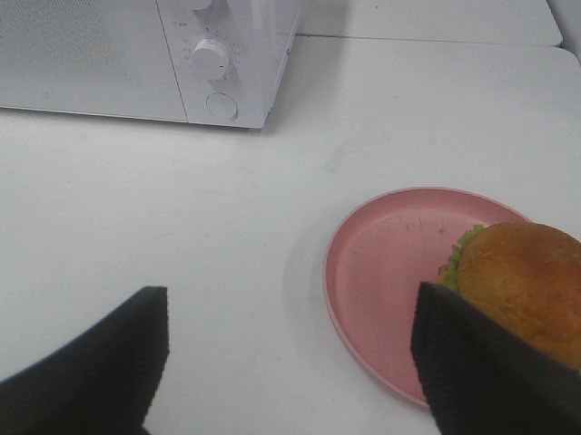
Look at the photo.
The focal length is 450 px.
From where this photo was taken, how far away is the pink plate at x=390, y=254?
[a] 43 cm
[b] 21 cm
a
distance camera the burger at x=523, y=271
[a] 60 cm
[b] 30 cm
b
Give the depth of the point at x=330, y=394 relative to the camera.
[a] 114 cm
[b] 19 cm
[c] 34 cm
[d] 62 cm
c
